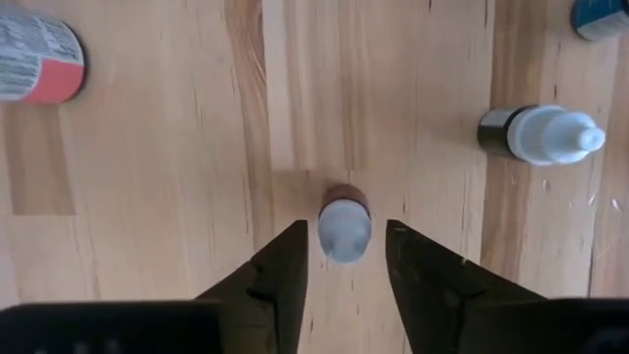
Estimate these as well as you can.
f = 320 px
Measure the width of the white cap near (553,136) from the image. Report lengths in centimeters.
Looks like 1.6 cm.

